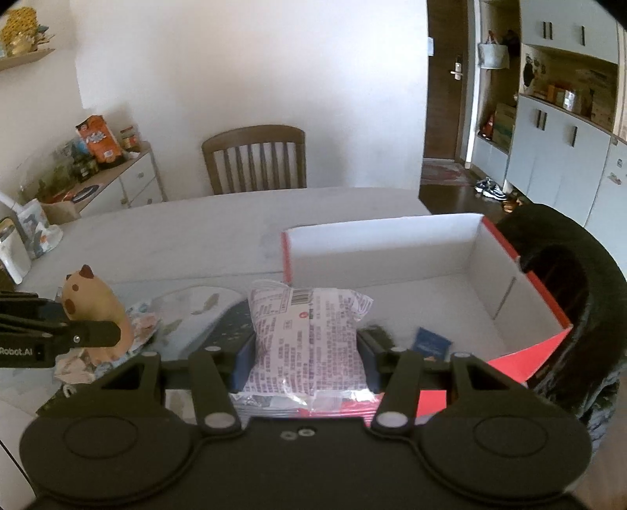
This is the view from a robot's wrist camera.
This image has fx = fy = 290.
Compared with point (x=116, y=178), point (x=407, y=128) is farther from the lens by twenty-four centimetres.
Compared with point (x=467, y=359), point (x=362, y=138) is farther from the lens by one hundred eleven centimetres.
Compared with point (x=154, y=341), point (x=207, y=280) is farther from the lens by nine centimetres.
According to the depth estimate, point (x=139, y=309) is thirty-nine centimetres from the camera.
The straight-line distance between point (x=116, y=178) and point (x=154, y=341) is eighty-eight centimetres.
